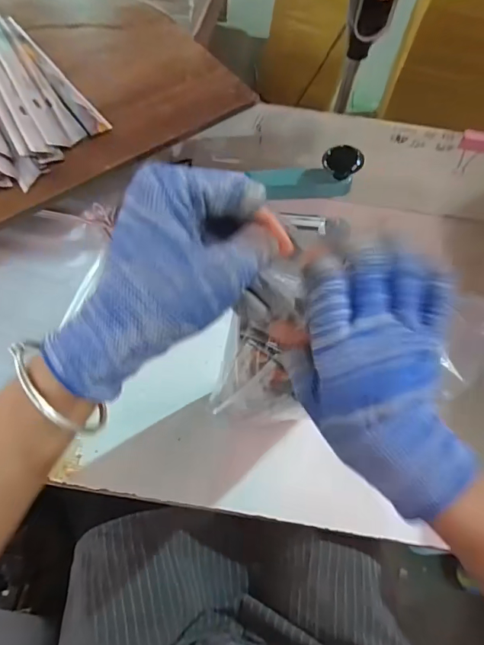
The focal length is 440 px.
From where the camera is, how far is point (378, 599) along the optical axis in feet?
1.582

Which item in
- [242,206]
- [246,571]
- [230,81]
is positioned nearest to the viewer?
[242,206]

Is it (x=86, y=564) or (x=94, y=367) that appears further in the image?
(x=86, y=564)

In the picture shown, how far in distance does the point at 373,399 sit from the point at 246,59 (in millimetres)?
1776

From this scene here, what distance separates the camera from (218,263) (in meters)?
0.194

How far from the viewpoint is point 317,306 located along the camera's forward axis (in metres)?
0.238

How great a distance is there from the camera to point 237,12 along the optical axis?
1914 mm

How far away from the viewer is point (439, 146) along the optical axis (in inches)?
25.20

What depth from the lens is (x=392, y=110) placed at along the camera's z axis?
4.526ft

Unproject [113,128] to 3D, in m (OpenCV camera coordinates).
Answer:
(-0.161, -0.241, 0.555)

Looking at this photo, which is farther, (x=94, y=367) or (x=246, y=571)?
(x=246, y=571)

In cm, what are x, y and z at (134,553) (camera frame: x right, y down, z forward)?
(-12.2, 26.1, 48.1)

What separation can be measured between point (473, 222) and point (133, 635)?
0.768 m

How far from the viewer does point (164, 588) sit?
47.5cm

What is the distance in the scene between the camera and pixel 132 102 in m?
0.588

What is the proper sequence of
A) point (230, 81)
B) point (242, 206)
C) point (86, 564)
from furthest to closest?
point (230, 81) → point (86, 564) → point (242, 206)

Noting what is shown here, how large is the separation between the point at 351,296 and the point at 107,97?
20.02 inches

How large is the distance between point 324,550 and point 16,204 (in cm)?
53.0

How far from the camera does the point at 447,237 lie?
28.16 inches

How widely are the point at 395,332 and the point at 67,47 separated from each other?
0.669 meters

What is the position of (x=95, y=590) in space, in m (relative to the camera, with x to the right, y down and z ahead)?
(-0.162, 0.296, 0.467)

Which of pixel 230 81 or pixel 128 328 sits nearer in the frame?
pixel 128 328

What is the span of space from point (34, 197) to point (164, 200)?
381 mm
